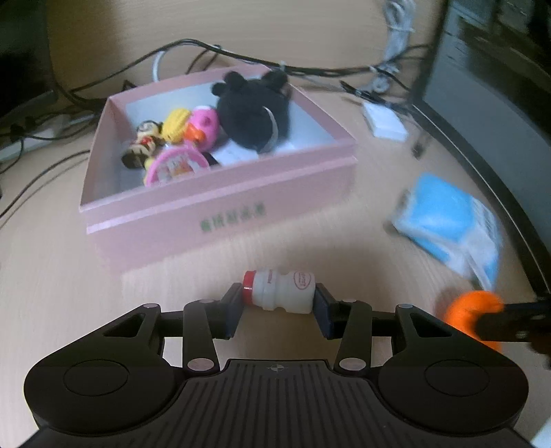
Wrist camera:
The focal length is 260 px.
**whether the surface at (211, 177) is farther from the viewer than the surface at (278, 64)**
No

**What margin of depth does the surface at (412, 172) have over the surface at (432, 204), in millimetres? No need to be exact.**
Roughly 85mm

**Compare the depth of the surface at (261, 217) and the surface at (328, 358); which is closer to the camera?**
The surface at (328, 358)

